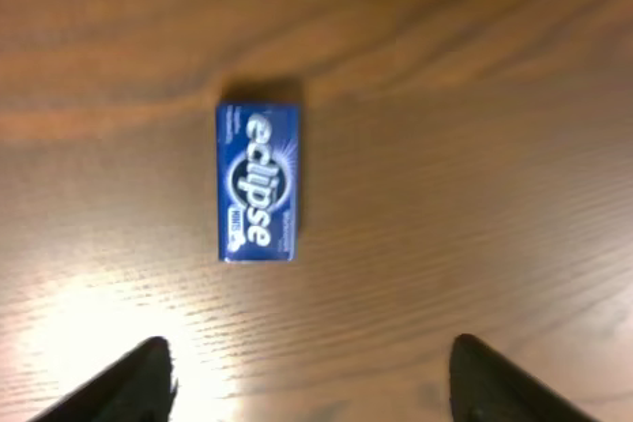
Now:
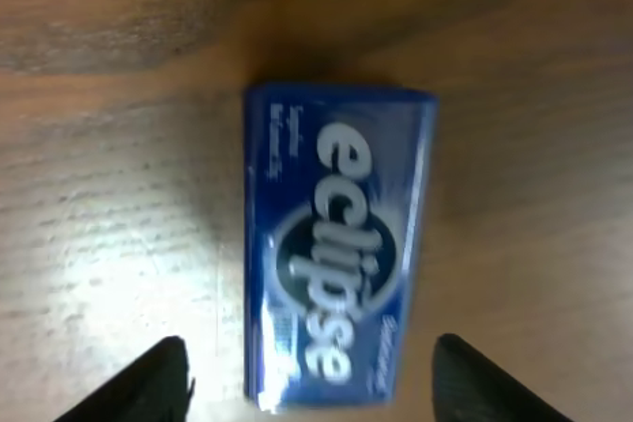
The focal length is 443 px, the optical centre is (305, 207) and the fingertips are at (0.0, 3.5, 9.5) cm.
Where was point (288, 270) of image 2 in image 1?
[237, 186]
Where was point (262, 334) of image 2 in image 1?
[225, 220]
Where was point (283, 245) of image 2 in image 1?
[234, 174]
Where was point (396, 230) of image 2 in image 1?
[285, 166]
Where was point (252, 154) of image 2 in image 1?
[219, 134]
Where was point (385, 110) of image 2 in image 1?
[275, 112]
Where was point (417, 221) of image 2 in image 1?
[295, 162]
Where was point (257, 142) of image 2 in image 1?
[221, 129]
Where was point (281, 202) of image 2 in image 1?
[231, 154]
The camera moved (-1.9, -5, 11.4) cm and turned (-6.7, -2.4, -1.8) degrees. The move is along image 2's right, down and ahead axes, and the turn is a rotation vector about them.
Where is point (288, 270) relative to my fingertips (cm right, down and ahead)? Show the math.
Match in image 1: (237, 186)
Lens distortion: small
Corrected for the turn = (237, 186) rotated by (6.7, 2.4, 1.8) degrees = (257, 132)
Parallax in y = 132 - 270 = -138 px
Pixels from centre = 132 - 207 = -75 px
Depth = (focal length * move down - pixels from centre * move ahead) / parallax = (443 * (-5) - (-75) * 11.4) / (-138) = (-2215 - (-855)) / (-138) = -1360 / (-138) = 9.9 cm
Right of the camera = (x - centre x) * depth / focal length = (288 - 305) * 9.9 / 443 = -0.4 cm
Down from the camera = (y - centre y) * depth / focal length = (270 - 207) * 9.9 / 443 = 1.4 cm
Offset = (right, down, depth) - fingertips = (-0.4, 1.4, 9.9) - (0.0, 3.5, 9.5) = (-0.4, -2.1, 0.4) cm
Is that point where the fingertips would close? maybe
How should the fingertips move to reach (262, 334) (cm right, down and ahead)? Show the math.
Match in image 1: (225, 220)
Lens distortion: small
Corrected for the turn = (225, 220) rotated by (6.7, 2.4, 1.8) degrees = (244, 166)
Parallax in y = 166 - 334 = -168 px
Pixels from centre = 166 - 207 = -41 px
Depth = (focal length * move down - pixels from centre * move ahead) / parallax = (443 * (-5) - (-41) * 11.4) / (-168) = (-2215 - (-467.4)) / (-168) = -1747.6 / (-168) = 10.4 cm
Right of the camera = (x - centre x) * depth / focal length = (262 - 305) * 10.4 / 443 = -1.0 cm
Down from the camera = (y - centre y) * depth / focal length = (334 - 207) * 10.4 / 443 = 3.0 cm
Offset = (right, down, depth) - fingertips = (-1.0, 3.0, 10.4) - (0.0, 3.5, 9.5) = (-1.0, -0.5, 0.9) cm
Is that point where the fingertips would close? maybe
